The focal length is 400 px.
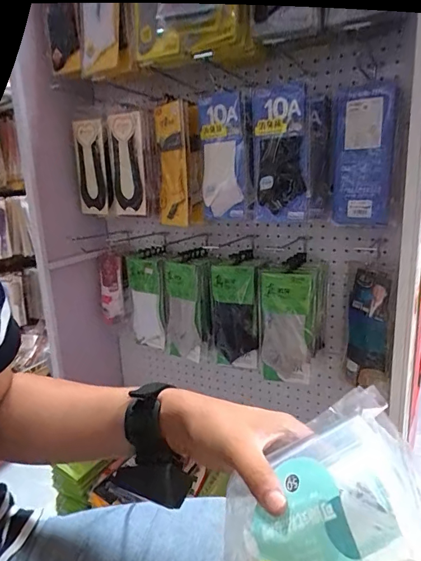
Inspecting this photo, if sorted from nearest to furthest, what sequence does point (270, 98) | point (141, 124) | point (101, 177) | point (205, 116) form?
1. point (270, 98)
2. point (205, 116)
3. point (141, 124)
4. point (101, 177)

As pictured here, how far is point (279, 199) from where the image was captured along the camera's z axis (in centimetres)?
75.7

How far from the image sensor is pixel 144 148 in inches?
36.55

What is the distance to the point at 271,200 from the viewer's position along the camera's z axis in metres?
0.766

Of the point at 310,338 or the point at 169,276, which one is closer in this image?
the point at 310,338

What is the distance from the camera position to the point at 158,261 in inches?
38.86

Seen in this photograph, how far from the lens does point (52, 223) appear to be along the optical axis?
3.256 feet

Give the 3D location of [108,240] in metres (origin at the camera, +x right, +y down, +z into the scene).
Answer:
(-0.281, -0.110, 1.114)

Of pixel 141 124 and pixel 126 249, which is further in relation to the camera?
pixel 126 249

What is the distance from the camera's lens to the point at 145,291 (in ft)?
3.398

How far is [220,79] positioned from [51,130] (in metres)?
0.428

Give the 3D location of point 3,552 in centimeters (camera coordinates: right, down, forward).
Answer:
(-20.3, 26.6, 39.6)

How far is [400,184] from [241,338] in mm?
446

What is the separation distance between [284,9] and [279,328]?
0.580m

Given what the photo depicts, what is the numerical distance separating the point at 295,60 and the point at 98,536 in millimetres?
897

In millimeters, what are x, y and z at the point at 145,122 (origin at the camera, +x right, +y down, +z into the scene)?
(-147, -355, 909)

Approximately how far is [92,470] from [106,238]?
1.958 ft

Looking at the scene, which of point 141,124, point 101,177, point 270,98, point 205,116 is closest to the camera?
point 270,98

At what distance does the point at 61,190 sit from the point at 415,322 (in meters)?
0.951

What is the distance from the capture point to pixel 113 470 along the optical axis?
0.987 m

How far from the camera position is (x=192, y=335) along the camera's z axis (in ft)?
3.185

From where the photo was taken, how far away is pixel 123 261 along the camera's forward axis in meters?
1.071

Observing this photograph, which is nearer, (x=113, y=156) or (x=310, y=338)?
(x=310, y=338)
